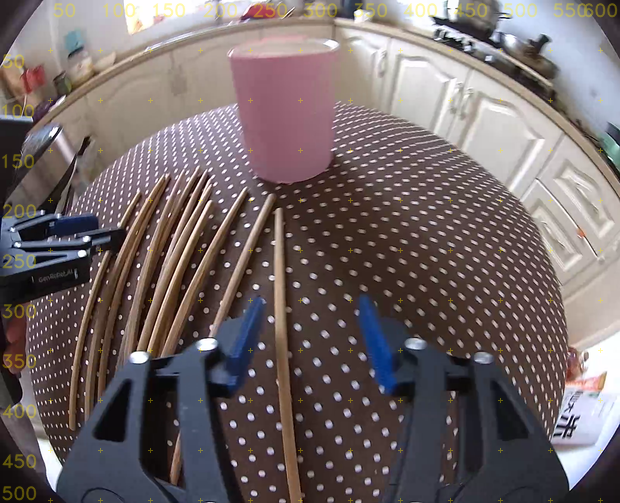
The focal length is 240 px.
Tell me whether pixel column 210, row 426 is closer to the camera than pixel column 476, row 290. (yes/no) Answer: yes
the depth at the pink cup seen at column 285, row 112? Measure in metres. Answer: 0.145
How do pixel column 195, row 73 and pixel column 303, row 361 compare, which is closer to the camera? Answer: pixel column 303, row 361
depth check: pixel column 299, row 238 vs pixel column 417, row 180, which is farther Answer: pixel column 417, row 180
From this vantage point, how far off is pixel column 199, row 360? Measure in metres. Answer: 0.068
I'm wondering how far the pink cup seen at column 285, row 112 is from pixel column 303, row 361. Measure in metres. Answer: 0.155
